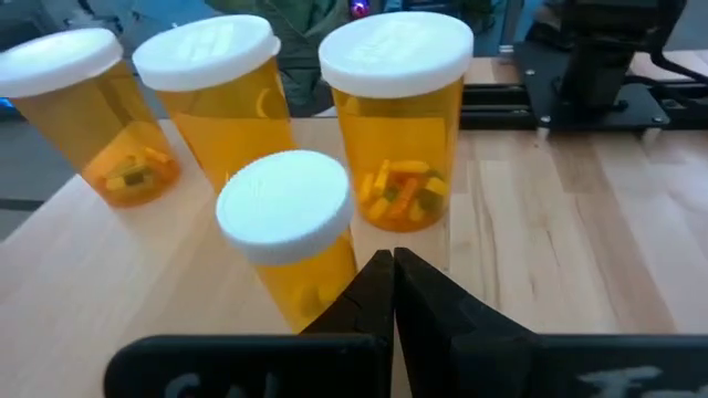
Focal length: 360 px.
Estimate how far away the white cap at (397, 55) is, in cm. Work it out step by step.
Actual size ≈ 4.3 cm
Endpoints: (319, 55), (471, 55)
Size in pixels = 471 - 319 = 152 px
Distance from the camera = focal length * actual size / size in pixels = 360 * 4.3 / 152 = 10.2 cm
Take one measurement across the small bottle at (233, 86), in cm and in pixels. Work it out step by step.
Actual size ≈ 4.0 cm
Endpoints: (174, 120), (276, 63)
Size in pixels = sqrt((276 - 174)^2 + (120 - 63)^2) = 117 px
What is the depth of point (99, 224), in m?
0.161
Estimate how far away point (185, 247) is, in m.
0.145
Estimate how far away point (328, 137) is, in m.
0.188
